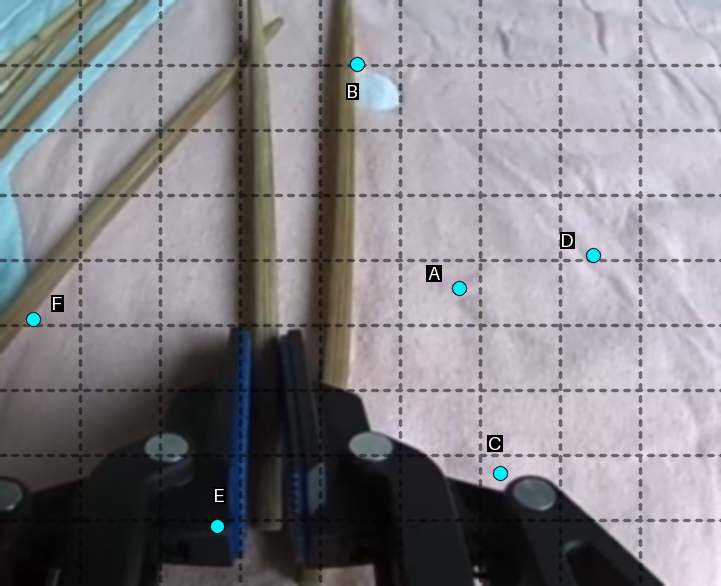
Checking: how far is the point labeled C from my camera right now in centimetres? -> 12.0
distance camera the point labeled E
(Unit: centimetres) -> 7.0
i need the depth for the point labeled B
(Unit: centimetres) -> 19.1
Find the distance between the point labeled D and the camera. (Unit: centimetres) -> 15.2
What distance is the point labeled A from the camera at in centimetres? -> 14.4
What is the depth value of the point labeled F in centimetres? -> 13.0
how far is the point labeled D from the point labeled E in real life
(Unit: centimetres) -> 13.0
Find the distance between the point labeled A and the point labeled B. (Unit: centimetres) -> 10.1
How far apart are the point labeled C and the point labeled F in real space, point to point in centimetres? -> 13.0
